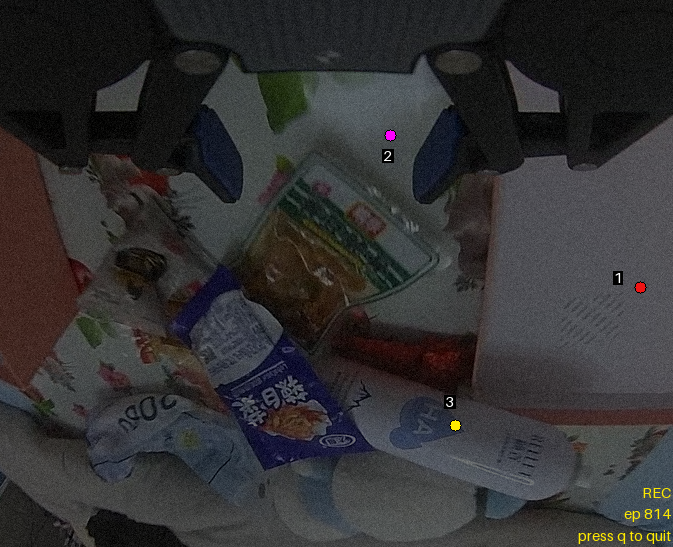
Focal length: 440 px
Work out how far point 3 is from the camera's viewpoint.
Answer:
288 millimeters
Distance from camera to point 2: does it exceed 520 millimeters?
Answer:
Nope
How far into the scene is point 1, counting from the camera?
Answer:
260 millimeters
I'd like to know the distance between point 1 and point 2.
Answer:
203 millimeters
